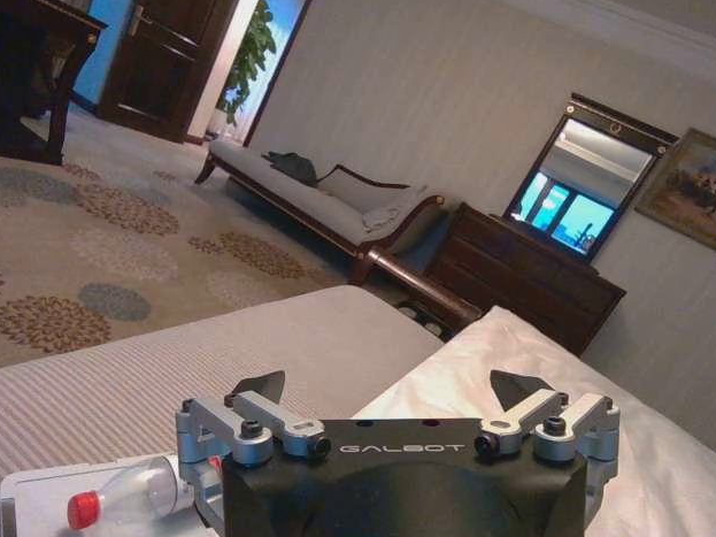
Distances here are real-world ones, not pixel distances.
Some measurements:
**how far the point at (162, 238) from the point at (168, 265)**
0.29 m

**Given the point at (374, 202) and the point at (608, 193), return the one closer to the camera.**
the point at (608, 193)

**Which one is closer to the lens, the point at (641, 81) or the point at (168, 265), in this image?**
the point at (168, 265)

**depth from camera for the point at (629, 299)**
3.05 m

